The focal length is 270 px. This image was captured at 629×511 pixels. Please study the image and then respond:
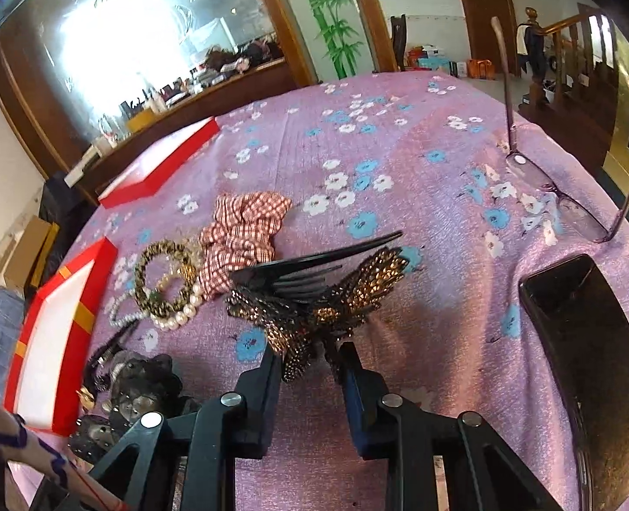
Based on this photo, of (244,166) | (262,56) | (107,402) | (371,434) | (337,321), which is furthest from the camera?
(262,56)

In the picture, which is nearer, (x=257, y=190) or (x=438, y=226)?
(x=438, y=226)

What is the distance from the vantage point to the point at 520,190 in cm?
17.1

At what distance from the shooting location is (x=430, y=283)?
0.14 m

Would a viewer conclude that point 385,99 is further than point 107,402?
Yes

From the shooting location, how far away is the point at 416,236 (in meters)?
0.17

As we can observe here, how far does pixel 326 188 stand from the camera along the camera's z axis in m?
0.24

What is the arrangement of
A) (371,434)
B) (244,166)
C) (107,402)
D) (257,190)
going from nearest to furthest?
1. (371,434)
2. (107,402)
3. (257,190)
4. (244,166)

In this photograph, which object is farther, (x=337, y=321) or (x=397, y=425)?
(x=337, y=321)

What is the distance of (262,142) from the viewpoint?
14.56 inches

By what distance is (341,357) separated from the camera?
102 mm

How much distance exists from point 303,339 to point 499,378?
0.323 ft

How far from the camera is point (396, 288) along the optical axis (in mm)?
150

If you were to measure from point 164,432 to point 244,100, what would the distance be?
0.84 m

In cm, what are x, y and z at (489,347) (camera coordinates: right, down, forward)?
(9.0, 4.4, 10.8)

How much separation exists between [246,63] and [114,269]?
62.2 cm

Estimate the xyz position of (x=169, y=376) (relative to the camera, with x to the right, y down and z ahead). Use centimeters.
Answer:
(-7.6, 6.2, 11.4)

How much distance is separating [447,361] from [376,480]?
2.61 inches

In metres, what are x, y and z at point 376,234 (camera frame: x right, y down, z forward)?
(0.043, -0.015, 0.181)

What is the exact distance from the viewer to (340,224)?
0.657 ft

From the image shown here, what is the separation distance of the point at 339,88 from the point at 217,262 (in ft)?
1.62

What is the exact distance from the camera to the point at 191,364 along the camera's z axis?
0.15m
